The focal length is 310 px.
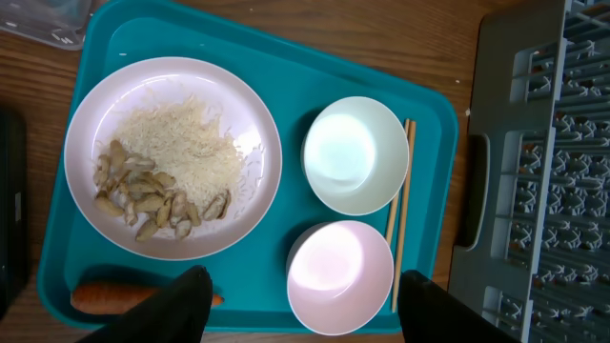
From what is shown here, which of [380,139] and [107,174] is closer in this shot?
[107,174]

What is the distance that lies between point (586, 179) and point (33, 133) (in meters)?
0.682

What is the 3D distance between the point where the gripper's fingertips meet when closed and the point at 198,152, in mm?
230

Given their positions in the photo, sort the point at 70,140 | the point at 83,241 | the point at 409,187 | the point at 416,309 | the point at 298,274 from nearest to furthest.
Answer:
the point at 416,309
the point at 70,140
the point at 83,241
the point at 298,274
the point at 409,187

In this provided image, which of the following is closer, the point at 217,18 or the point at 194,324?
the point at 194,324

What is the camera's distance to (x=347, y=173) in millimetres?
357

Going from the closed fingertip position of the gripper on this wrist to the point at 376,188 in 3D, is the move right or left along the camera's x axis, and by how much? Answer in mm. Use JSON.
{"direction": "right", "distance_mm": 80}

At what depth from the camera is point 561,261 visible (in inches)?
18.60

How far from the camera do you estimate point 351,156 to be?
357mm

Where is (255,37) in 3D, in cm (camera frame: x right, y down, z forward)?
(-5.0, -13.5, 30.9)

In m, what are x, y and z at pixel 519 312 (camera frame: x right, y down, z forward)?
(0.236, 0.155, 0.338)

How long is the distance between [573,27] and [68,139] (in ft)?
1.922

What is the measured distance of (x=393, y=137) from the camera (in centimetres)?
33.6

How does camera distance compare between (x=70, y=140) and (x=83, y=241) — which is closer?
(x=70, y=140)

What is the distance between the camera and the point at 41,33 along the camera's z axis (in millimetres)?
257

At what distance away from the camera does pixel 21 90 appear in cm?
25.9

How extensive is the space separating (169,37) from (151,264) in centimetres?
21.8

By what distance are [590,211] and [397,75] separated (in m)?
0.382

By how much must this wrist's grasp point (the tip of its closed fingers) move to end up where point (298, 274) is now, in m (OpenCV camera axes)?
(-0.007, 0.080, 0.246)

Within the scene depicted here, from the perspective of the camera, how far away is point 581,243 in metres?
0.478

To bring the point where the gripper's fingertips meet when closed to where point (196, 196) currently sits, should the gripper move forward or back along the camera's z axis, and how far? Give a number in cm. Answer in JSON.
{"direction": "forward", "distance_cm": 20.3}

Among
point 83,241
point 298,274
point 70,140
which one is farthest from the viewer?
point 298,274

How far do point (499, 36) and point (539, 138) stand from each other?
14.5 cm

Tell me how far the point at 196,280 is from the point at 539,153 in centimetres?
38.4

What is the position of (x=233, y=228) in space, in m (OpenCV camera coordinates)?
(-0.073, 0.057, 0.314)

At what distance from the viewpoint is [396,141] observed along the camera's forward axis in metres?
0.335

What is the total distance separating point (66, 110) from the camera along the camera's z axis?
0.887 feet
